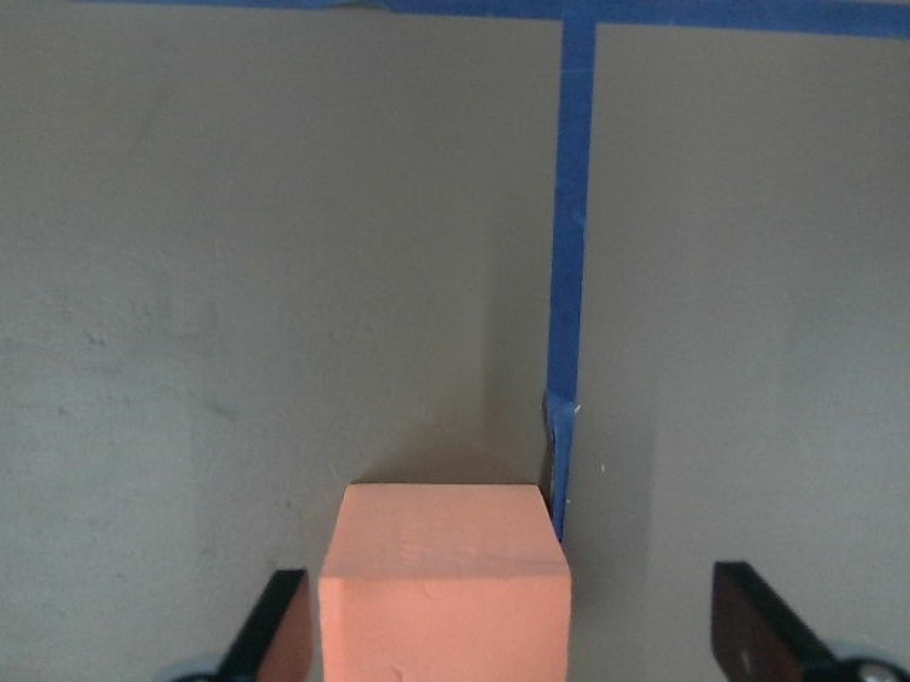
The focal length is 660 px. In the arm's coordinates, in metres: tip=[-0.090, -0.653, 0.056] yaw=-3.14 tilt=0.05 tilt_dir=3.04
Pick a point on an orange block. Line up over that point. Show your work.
Orange block: at (444, 587)
Going straight down, the gripper lands at: (507, 581)
Offset right in the picture ≈ -0.015 m
Offset up in the picture ≈ 0.003 m
Picture right, in the arm's axes = (cos(yaw), sin(yaw)) = (cos(-3.14), sin(-3.14)) = (-1.000, -0.002)
Picture up, in the arm's axes = (-sin(yaw), cos(yaw)) = (0.002, -1.000)
Move = offset right × picture right + offset up × picture up = -0.015 × (-1.000, -0.002) + 0.003 × (0.002, -1.000) = (0.015, -0.003) m
Goal = tip + move = (-0.090, -0.653) + (0.015, -0.003) = (-0.075, -0.656) m
Length of the move = √(0.015² + (-0.003)²) = 0.015 m
Lined up before the move (within 0.02 m)? 0.015 < 0.02, so yes
